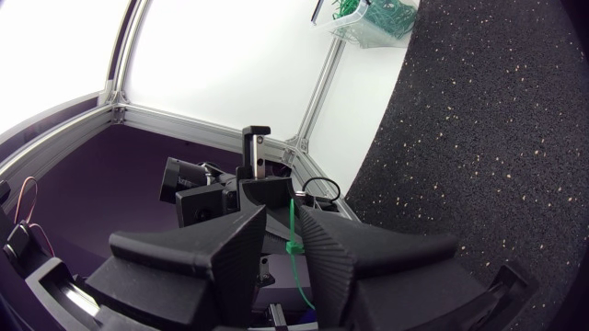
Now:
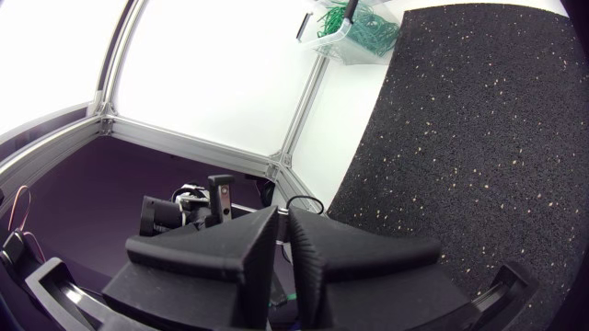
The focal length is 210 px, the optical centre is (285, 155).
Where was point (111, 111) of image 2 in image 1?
[123, 100]
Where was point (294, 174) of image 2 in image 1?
[310, 159]
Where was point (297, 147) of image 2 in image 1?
[314, 132]
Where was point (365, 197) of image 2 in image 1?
[385, 183]
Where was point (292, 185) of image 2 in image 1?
[308, 170]
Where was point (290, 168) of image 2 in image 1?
[307, 153]
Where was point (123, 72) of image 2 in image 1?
[134, 60]
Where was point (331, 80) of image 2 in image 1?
[348, 63]
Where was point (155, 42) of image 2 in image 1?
[165, 29]
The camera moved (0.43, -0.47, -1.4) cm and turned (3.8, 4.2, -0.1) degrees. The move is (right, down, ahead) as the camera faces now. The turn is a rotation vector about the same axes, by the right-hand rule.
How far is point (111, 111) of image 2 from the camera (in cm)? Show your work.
In image 1: (123, 100)
Lens distortion: too large to triangulate
Estimated depth ≈ 55.5 cm
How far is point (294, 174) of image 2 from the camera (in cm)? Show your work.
In image 1: (310, 159)
Lens distortion: small
With the camera's turn undone = (310, 159) rotated by (-3.8, -4.2, 0.1) degrees = (295, 173)
Parallax in x = 295 - 294 = 1 px, too small to triangulate
Estimated depth ≈ 75.3 cm
